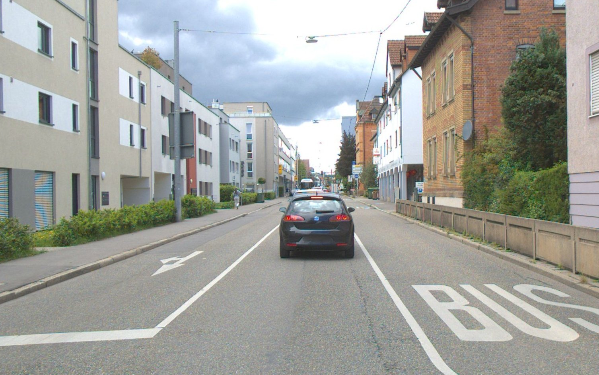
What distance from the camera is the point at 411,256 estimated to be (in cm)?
1473

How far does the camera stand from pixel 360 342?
6.74m

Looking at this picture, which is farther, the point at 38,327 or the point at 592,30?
the point at 592,30

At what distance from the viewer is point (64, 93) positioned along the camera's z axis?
99.3 ft

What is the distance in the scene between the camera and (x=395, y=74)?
5667 centimetres

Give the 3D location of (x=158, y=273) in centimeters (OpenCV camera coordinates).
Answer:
(-279, 163, 1291)

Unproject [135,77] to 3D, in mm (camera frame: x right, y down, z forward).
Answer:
(-10419, -6632, 41580)

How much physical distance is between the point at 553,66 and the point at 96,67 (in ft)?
78.1

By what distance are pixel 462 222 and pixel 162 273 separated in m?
11.0

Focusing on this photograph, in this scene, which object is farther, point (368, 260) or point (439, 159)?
point (439, 159)

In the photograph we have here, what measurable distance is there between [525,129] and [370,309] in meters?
17.6

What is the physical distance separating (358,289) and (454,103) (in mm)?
21116

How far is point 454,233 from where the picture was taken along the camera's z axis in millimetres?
20189

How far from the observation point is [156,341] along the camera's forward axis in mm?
6948

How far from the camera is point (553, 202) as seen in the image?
16.6 meters

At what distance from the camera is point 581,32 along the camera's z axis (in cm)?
1490

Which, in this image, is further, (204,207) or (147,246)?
(204,207)

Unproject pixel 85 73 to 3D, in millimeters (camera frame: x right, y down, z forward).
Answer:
(-10719, -5469, 32892)

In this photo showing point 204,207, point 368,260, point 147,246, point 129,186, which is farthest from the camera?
point 129,186

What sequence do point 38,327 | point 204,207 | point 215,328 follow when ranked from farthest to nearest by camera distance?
point 204,207, point 38,327, point 215,328

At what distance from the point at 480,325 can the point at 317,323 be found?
6.29 ft

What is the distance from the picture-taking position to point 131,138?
1598 inches

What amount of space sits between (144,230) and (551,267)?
55.9 ft
